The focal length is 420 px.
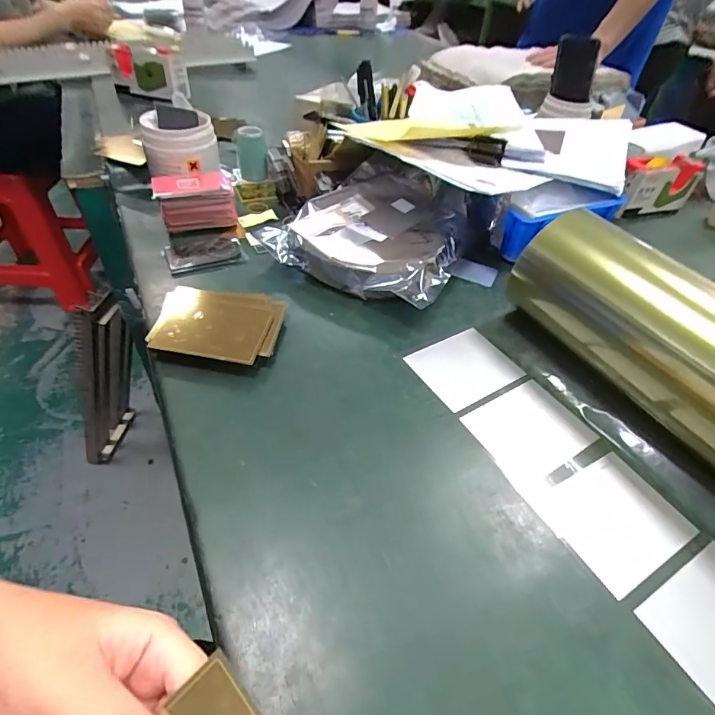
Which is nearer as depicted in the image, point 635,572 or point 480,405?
point 635,572

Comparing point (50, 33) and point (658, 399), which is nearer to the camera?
point (658, 399)

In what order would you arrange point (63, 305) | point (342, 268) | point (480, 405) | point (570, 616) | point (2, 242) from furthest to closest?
point (2, 242), point (63, 305), point (342, 268), point (480, 405), point (570, 616)

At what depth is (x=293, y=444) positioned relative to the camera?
364 mm

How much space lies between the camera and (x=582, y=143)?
681 mm

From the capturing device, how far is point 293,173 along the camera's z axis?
1.999ft

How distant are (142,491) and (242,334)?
0.870m

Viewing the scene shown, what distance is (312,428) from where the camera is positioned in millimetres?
371

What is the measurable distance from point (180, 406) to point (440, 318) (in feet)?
0.922

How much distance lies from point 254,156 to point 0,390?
1.190m

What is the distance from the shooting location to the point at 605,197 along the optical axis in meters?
0.590

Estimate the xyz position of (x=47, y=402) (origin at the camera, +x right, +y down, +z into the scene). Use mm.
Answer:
(-931, 134, 1272)

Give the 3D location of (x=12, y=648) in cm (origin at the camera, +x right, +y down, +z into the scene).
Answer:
(-15.0, 12.6, 18.4)

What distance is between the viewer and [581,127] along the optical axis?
0.707 m

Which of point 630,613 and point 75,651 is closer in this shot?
point 75,651

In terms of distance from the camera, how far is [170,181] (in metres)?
0.553

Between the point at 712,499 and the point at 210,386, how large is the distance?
0.432 m

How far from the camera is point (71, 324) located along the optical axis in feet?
4.881

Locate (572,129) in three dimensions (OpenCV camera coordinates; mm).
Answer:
(359, -381, 706)

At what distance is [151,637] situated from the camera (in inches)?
7.91

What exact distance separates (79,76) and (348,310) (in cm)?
91.0

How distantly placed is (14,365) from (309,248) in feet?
4.426

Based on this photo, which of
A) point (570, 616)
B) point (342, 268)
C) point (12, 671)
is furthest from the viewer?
point (342, 268)
